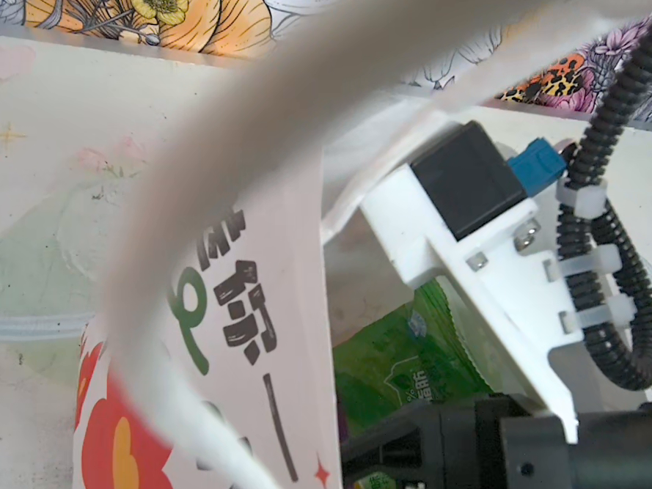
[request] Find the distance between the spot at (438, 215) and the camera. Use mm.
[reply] 148 millimetres
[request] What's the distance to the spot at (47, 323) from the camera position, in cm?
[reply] 38.0 centimetres
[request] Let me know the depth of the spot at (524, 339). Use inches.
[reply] 5.4 inches
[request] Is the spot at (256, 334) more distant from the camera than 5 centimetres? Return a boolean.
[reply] True
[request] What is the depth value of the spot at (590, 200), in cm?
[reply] 14.3 centimetres
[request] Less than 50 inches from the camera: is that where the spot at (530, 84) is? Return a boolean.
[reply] True
